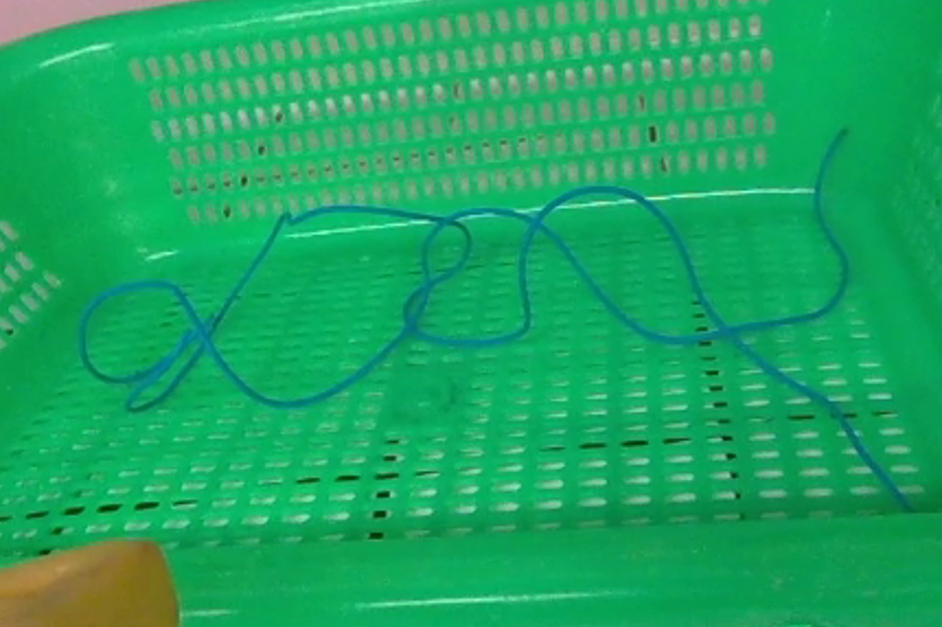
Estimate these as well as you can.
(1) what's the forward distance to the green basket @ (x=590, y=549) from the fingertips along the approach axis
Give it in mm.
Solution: 22 millimetres forward.
